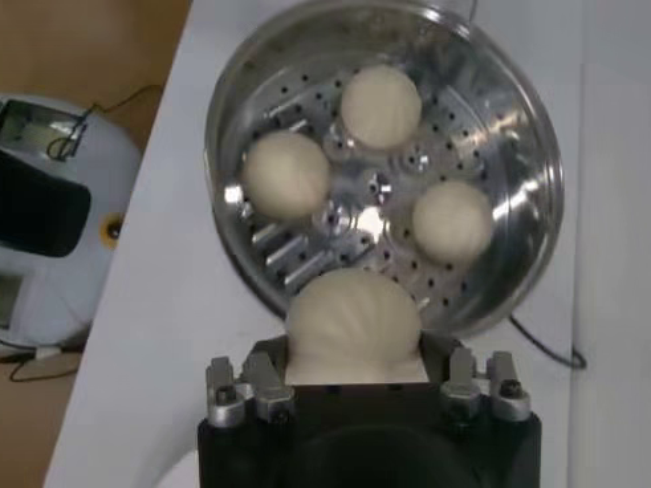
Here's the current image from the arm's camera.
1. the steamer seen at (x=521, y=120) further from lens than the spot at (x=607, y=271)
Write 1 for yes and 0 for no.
0
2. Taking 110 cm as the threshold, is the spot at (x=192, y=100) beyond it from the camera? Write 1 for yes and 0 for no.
0
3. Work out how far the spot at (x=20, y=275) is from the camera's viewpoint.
95.4 cm
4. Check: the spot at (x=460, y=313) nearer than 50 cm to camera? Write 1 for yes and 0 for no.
1
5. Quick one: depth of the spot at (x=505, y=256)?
38.9 cm
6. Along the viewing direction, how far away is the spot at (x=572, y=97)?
66.8 cm
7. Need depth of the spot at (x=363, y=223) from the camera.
40.3 cm
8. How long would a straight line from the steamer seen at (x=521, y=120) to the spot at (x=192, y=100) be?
39.1 cm
